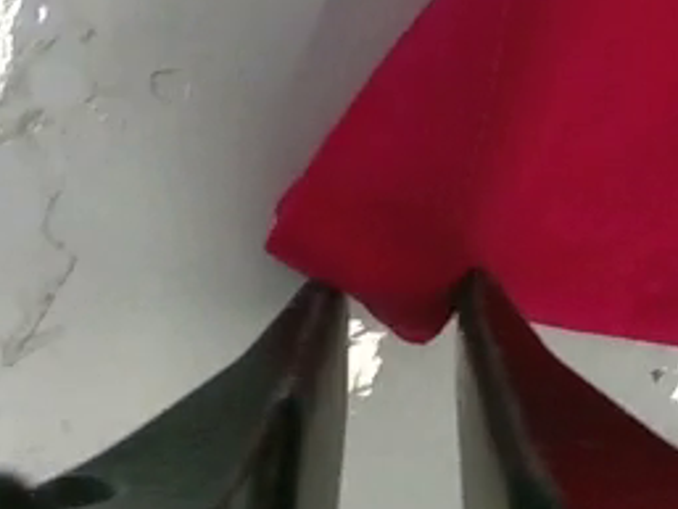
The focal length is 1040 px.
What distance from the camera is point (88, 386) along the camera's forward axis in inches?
6.27

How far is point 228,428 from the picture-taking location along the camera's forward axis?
9.1cm

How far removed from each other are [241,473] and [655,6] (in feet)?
0.283

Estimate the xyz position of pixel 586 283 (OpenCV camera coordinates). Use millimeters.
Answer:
(37, 4, 153)

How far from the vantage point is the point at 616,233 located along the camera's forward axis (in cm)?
14.8

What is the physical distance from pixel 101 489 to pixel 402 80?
77mm

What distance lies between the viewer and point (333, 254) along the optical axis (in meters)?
0.148

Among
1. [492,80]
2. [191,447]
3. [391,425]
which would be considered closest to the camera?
[191,447]

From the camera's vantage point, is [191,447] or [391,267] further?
[391,267]

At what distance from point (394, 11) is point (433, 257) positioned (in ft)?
0.116

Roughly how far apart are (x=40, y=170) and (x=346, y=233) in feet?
0.140

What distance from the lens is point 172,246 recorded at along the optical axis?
0.150 metres

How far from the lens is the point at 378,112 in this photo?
13.9 centimetres

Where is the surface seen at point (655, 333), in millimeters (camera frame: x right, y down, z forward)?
(49, 12, 159)

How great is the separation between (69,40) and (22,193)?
0.023 m

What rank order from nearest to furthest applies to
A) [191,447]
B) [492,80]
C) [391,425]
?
[191,447] → [492,80] → [391,425]

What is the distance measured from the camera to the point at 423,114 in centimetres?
13.9

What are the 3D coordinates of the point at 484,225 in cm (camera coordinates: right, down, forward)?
(2.1, -0.4, 14.5)

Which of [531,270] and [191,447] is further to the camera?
[531,270]

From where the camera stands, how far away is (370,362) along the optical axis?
0.542ft

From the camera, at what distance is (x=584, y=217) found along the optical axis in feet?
0.480

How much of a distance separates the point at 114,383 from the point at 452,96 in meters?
0.067
